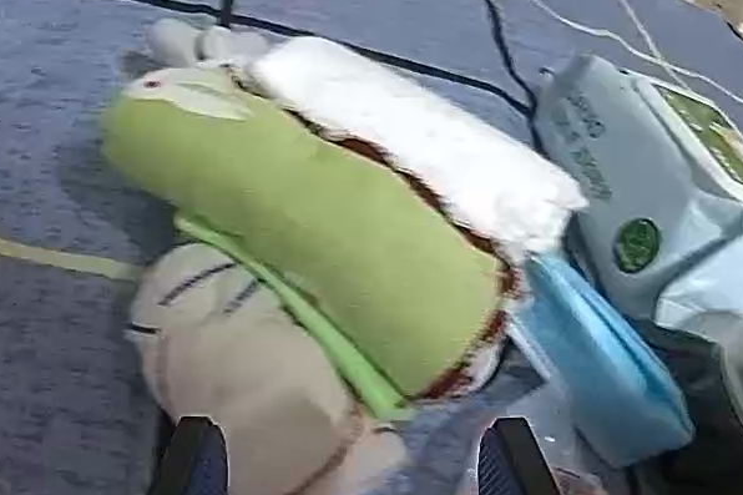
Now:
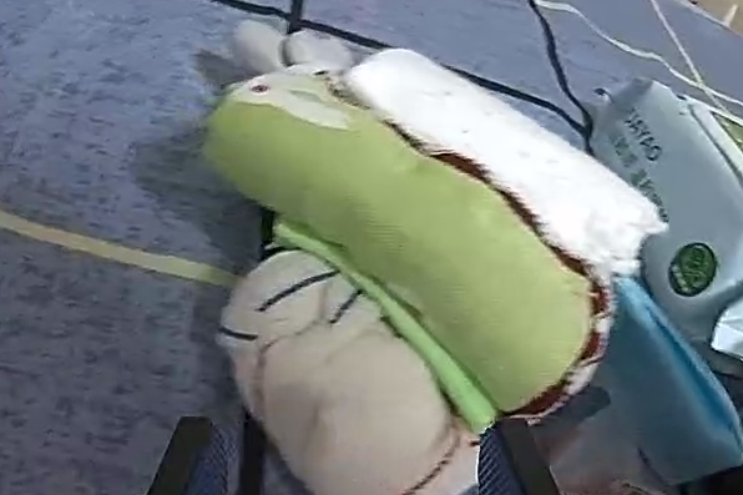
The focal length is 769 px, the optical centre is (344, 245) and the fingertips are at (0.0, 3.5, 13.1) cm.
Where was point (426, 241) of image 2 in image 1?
[321, 226]
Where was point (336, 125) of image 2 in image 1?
[230, 116]
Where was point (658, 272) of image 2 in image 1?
[601, 249]
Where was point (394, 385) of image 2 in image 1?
[294, 373]
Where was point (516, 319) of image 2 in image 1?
[416, 302]
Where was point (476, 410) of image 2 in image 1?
[379, 396]
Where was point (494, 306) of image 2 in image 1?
[393, 289]
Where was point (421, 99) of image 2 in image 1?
[327, 85]
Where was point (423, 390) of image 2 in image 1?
[323, 377]
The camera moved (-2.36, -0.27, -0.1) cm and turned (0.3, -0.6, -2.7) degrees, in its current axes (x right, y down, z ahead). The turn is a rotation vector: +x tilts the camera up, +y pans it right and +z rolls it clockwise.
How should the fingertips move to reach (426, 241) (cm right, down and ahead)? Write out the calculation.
In image 1: (321, 226)
Lens distortion: small
With the camera's turn undone = (321, 226) rotated by (-0.3, 0.6, 2.7) degrees = (330, 229)
Parallax in x = 330 - 426 = -96 px
Pixels from centre = 330 - 344 = -14 px
Depth = (focal length * move right - pixels from centre * move ahead) / parallax = (769 * (-2.36) - (-14) * (-0.1)) / (-96) = (-1814.84 - 1.4) / (-96) = -1816.24 / (-96) = 18.9 cm
Right of the camera = (x - centre x) * depth / focal length = (426 - 344) * 18.9 / 769 = 2.0 cm
Down from the camera = (y - centre y) * depth / focal length = (241 - 245) * 18.9 / 769 = -0.1 cm
Offset = (right, down, depth) - fingertips = (2.0, -0.1, 18.9) - (0.0, 3.5, 13.1) = (2.0, -3.6, 5.8) cm
Is that point where the fingertips would close? no
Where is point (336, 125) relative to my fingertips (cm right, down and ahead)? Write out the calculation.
In image 1: (230, 116)
Lens distortion: small
With the camera's turn undone = (230, 116) rotated by (-0.3, 0.6, 2.7) degrees = (244, 115)
Parallax in x = 244 - 336 = -92 px
Pixels from centre = 244 - 344 = -100 px
Depth = (focal length * move right - pixels from centre * move ahead) / parallax = (769 * (-2.36) - (-100) * (-0.1)) / (-92) = (-1814.84 - 10) / (-92) = -1824.84 / (-92) = 19.8 cm
Right of the camera = (x - centre x) * depth / focal length = (336 - 344) * 19.8 / 769 = -0.2 cm
Down from the camera = (y - centre y) * depth / focal length = (125 - 245) * 19.8 / 769 = -3.1 cm
Offset = (right, down, depth) - fingertips = (-0.2, -3.1, 19.8) - (0.0, 3.5, 13.1) = (-0.2, -6.6, 6.7) cm
Is that point where the fingertips would close? no
